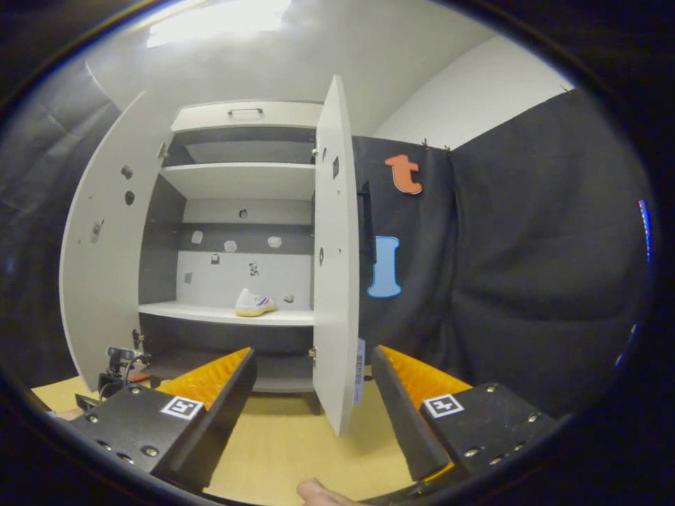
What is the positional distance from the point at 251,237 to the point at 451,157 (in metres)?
1.291

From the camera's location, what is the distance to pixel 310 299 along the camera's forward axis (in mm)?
823

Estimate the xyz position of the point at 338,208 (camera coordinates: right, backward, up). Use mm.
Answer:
(3, -348, 80)

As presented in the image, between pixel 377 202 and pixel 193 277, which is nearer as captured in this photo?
pixel 193 277

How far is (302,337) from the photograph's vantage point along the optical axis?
0.796m

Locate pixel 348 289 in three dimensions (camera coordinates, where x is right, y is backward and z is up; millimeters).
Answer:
(15, -294, -55)

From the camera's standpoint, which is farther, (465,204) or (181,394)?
(465,204)

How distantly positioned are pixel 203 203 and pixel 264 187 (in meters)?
0.264

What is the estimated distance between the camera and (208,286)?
704mm

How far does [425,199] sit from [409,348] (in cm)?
87.8

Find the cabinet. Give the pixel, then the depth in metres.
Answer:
[242, 239], 0.762 metres

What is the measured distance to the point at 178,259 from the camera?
67.2 centimetres

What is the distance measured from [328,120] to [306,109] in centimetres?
27.5

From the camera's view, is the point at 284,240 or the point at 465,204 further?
the point at 465,204

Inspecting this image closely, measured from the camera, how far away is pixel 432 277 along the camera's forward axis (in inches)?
40.66

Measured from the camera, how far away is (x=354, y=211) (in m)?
0.308

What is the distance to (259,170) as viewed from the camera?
0.569 m

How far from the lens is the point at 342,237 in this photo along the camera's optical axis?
32.9 cm
